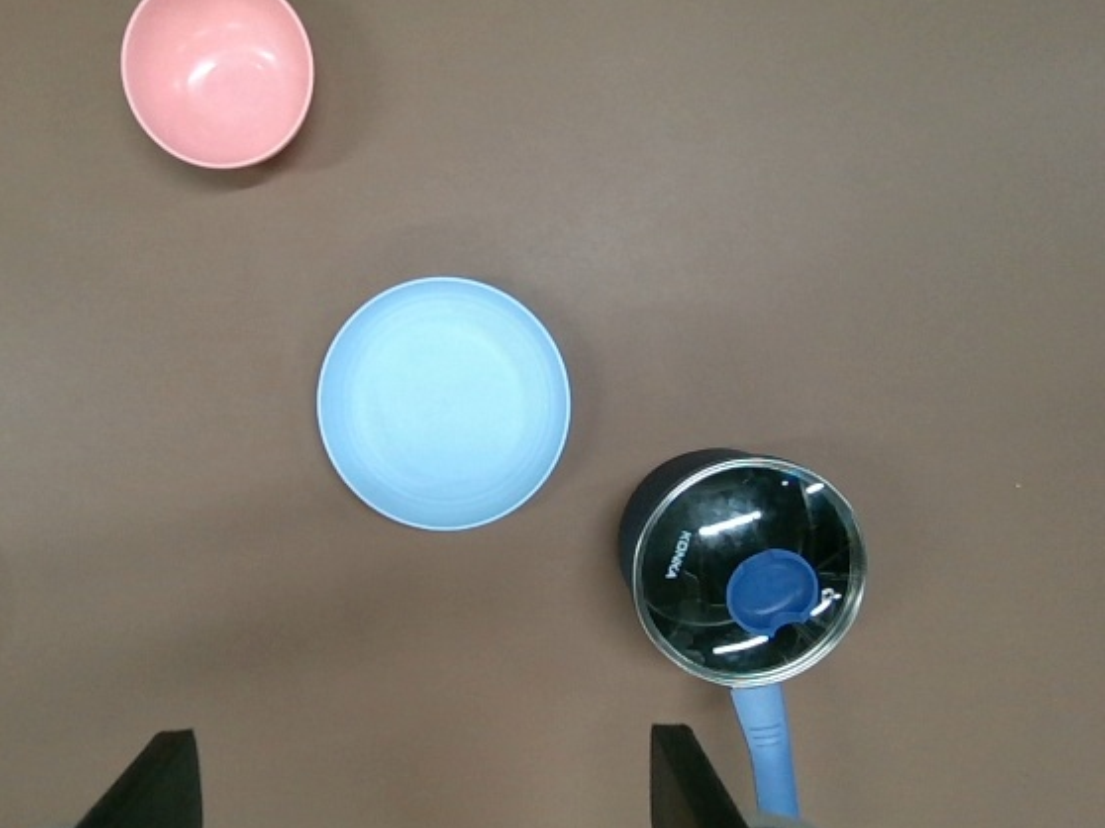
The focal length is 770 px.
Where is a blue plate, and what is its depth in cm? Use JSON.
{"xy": [444, 403], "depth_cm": 62.8}
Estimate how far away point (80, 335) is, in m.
0.625
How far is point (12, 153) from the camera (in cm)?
60.5
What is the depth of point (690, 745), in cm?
13.6
